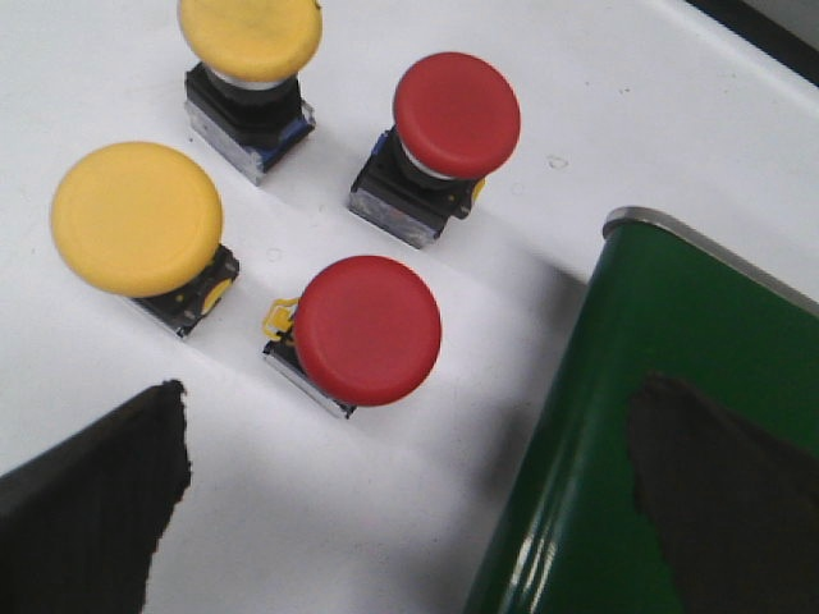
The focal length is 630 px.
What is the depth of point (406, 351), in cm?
15.8
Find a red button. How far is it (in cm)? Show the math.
Location: (367, 319)
Edge pixels: (367, 256), (367, 404)
Span in pixels = 404 − 256 = 148 px
Actual span ≈ 3.8 cm
Depth = focal length × actual span ÷ span in pixels = 630 × 3.8 ÷ 148 = 16.2 cm
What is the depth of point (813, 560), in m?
0.066
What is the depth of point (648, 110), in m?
0.290
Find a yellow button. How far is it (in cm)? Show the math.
Location: (135, 210)
Edge pixels: (136, 142), (136, 297)
Span in pixels = 297 − 142 = 155 px
Actual span ≈ 3.8 cm
Depth = focal length × actual span ÷ span in pixels = 630 × 3.8 ÷ 155 = 15.4 cm
